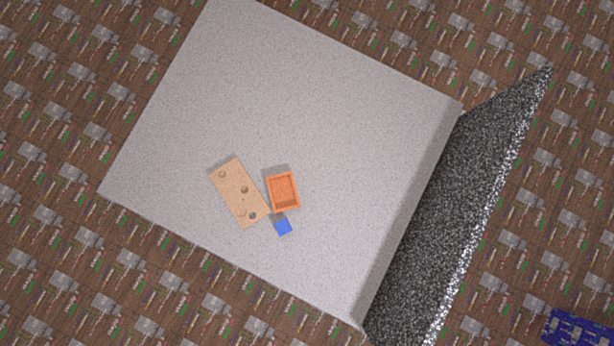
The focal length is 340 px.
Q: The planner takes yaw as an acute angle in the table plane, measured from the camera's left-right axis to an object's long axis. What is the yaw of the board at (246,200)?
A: about 57 deg
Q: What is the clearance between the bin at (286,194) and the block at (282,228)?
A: about 0.020 metres
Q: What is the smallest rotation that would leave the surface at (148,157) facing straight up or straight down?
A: about 0 deg
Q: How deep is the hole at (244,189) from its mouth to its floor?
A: about 0.016 metres
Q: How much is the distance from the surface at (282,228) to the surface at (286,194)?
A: about 0.100 metres
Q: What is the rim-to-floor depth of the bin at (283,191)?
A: about 0.025 metres
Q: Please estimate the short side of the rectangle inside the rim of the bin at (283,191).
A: about 0.061 metres
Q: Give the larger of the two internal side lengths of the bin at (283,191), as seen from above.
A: about 0.087 metres
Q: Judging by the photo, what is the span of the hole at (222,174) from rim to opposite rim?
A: about 0.022 metres
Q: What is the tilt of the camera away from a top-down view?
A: about 7 deg
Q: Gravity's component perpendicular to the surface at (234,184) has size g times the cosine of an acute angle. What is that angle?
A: about 0 deg
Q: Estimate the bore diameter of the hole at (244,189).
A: about 0.022 metres
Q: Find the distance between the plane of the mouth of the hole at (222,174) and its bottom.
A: about 0.011 metres
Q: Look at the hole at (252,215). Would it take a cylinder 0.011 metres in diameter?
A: yep
